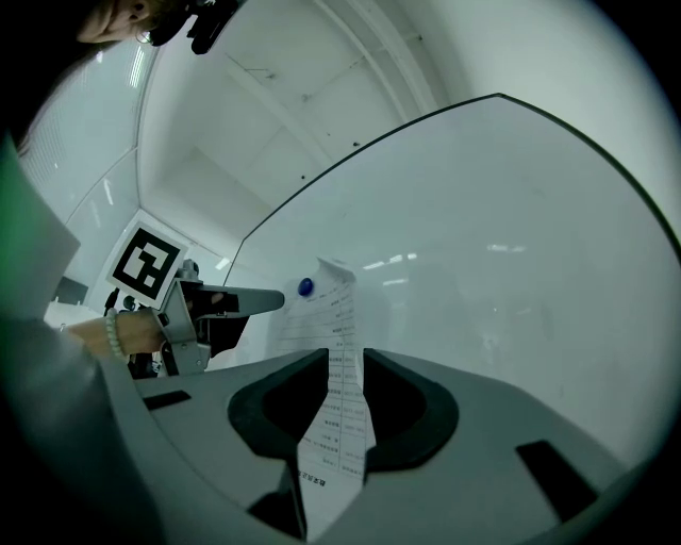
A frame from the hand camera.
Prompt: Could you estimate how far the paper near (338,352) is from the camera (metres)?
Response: 0.162

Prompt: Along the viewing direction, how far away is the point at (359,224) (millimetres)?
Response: 243

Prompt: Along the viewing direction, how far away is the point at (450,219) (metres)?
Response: 0.151

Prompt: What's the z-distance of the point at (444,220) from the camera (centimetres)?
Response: 15.5

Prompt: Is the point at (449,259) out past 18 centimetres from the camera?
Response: no

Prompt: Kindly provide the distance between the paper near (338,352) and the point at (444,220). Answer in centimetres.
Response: 18.4

